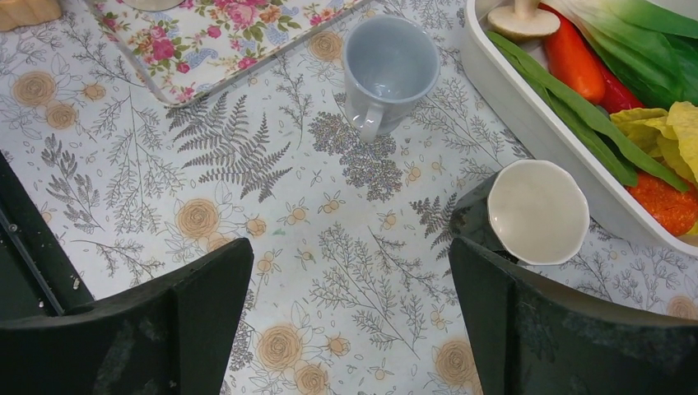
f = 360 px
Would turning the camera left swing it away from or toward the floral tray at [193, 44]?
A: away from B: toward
B
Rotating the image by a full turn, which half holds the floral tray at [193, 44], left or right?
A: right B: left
B
